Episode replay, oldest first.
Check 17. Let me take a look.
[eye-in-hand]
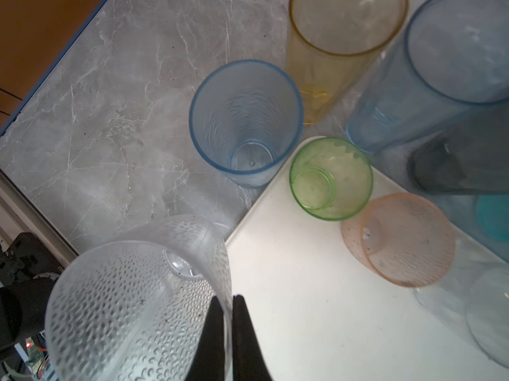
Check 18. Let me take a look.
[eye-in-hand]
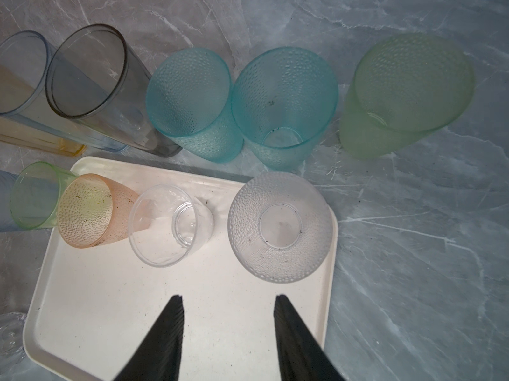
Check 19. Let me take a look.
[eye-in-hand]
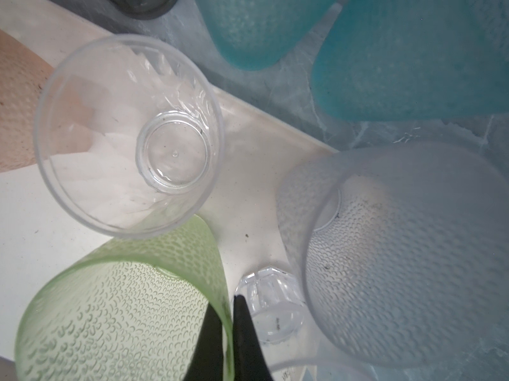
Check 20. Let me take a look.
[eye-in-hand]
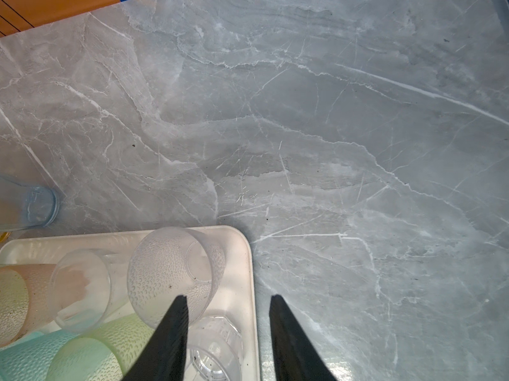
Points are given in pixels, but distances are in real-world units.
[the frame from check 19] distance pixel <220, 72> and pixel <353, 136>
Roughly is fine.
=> About 111 mm, straight-line.
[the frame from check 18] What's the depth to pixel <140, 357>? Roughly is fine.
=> Approximately 61 mm.
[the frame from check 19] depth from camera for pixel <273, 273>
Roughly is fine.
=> Pixel <273, 273> sits about 182 mm away.
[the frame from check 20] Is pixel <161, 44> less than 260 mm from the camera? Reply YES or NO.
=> NO.
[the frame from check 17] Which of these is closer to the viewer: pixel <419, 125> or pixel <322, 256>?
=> Pixel <419, 125> is in front.
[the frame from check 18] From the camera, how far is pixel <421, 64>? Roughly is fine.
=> It's about 182 mm away.
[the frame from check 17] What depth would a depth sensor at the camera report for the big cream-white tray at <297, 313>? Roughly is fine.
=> It's about 266 mm away.
